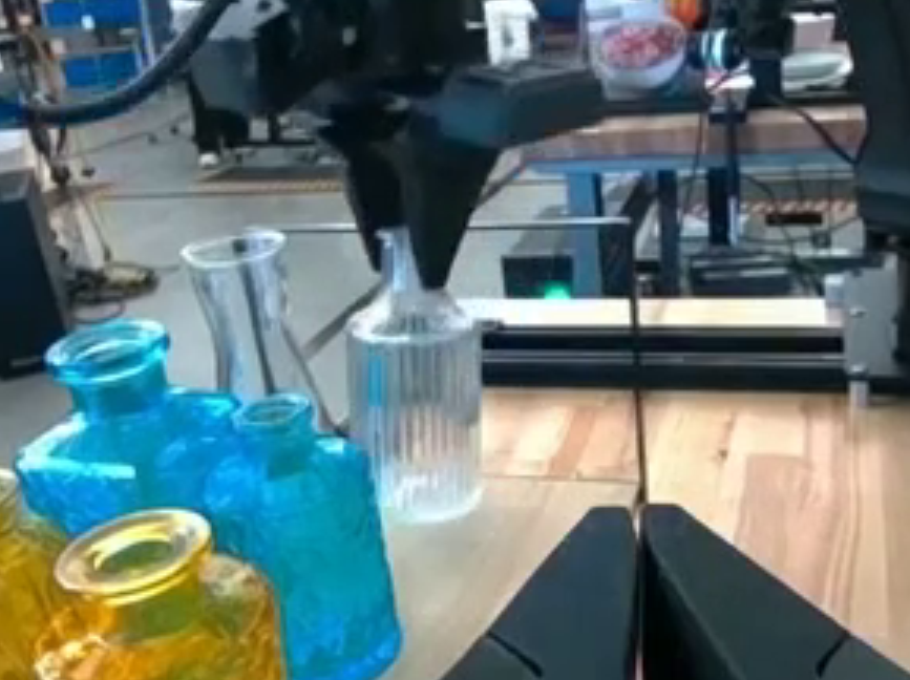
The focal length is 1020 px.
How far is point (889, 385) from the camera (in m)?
0.668
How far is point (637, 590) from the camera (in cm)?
8.5
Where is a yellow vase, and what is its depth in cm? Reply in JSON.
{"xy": [162, 668], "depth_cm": 29.8}
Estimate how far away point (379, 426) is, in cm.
47.4
